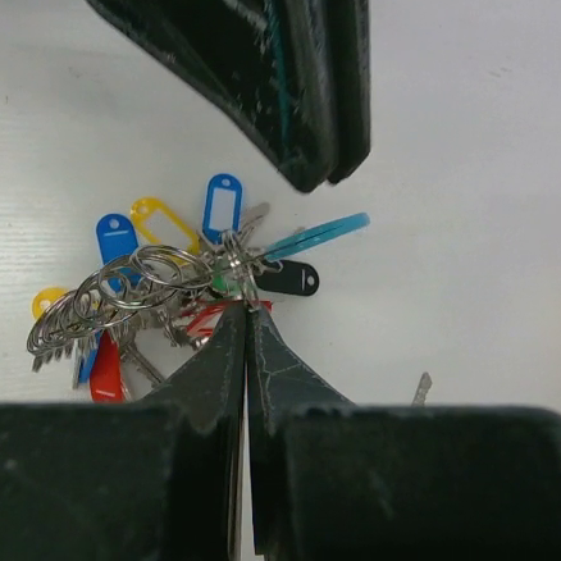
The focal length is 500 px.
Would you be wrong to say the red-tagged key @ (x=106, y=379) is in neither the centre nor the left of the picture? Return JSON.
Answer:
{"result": "yes"}
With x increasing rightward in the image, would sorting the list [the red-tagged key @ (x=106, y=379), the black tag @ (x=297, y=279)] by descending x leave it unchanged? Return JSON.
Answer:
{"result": "no"}
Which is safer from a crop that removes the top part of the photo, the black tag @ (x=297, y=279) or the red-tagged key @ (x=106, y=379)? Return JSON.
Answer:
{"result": "the red-tagged key"}
